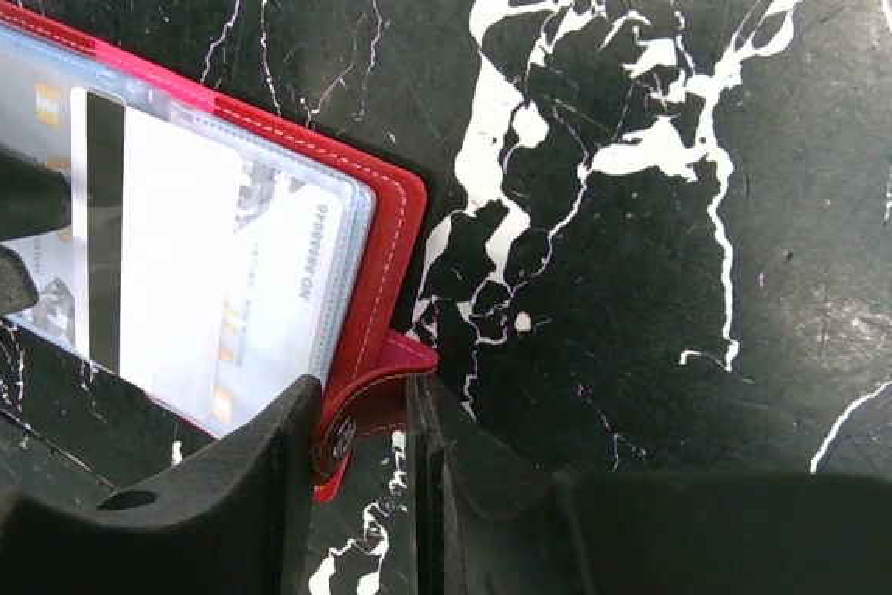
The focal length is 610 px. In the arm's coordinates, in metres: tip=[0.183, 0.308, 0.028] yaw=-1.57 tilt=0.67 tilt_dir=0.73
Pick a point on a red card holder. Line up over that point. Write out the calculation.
Red card holder: pixel (375, 358)
Where the gripper would land: (362, 385)
Error right in the picture: about -0.001 m
Error up in the picture: about 0.004 m
Picture right, in the arm's axes = (cos(yaw), sin(yaw)) = (cos(-1.57), sin(-1.57)) = (0.001, -1.000)
Picture up, in the arm's axes = (-sin(yaw), cos(yaw)) = (1.000, 0.001)
Move = error right * picture right + error up * picture up = -0.001 * (0.001, -1.000) + 0.004 * (1.000, 0.001) = (0.004, 0.001) m
New position = tip + move = (0.183, 0.308) + (0.004, 0.001) = (0.187, 0.309) m
Length of the move = sqrt(0.004^2 + 0.001^2) = 0.004 m
Lined up before the move (within 0.02 m)? 0.004 < 0.02, so yes
